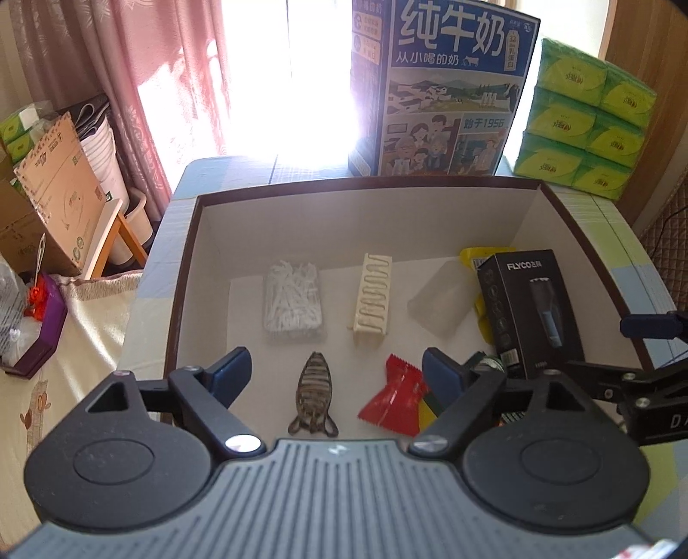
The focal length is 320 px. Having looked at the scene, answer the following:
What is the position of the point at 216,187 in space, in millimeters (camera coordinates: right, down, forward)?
(-182, -130, 445)

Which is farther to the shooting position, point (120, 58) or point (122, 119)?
point (122, 119)

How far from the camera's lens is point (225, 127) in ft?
4.070

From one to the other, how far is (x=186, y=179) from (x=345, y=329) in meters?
0.357

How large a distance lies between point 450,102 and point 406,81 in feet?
0.236

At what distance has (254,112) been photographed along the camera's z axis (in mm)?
1235

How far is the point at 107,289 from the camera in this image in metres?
0.664

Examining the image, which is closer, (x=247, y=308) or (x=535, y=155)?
(x=247, y=308)

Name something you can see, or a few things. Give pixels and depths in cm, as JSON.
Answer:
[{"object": "box", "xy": [366, 189], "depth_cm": 27.2}]

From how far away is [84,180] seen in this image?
0.824m

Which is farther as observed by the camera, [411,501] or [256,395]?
[256,395]

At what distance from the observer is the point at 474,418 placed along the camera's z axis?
0.068 meters

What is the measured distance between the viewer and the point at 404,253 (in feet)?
1.139

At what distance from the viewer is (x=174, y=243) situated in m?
0.376

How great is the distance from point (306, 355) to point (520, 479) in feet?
0.845

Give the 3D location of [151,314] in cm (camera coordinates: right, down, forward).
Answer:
(-20.9, 4.5, 31.3)

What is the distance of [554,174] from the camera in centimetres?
45.8

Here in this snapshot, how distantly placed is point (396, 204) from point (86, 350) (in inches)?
28.81
